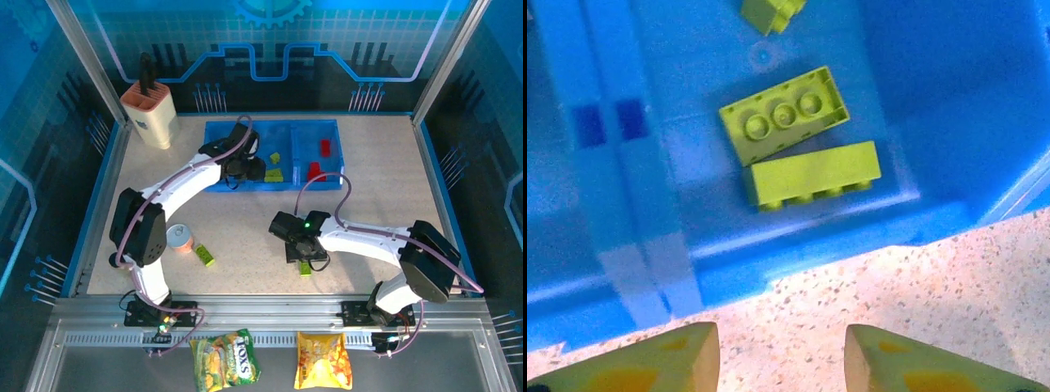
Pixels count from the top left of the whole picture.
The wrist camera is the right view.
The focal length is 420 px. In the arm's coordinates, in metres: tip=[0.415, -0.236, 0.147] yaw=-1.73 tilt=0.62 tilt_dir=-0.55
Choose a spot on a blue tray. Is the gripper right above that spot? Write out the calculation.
Blue tray: pixel (840, 242)
Where the gripper would land: (732, 296)
Offset right in the picture ≈ 0.047 m
Offset up in the picture ≈ 0.022 m
Picture right, in the arm's axes = (cos(yaw), sin(yaw)) = (cos(-1.73), sin(-1.73)) = (-0.159, -0.987)
Picture up, in the arm's axes = (-sin(yaw), cos(yaw)) = (0.987, -0.159)
Move = offset right × picture right + offset up × picture up = 0.047 × (-0.159, -0.987) + 0.022 × (0.987, -0.159) = (0.014, -0.050) m
New position = tip + move = (0.415, -0.236) + (0.014, -0.050) = (0.429, -0.286) m
Length of the move = √(0.014² + (-0.050)²) = 0.052 m
Lined up (within 0.02 m)? 0.052 ≥ 0.02, so no
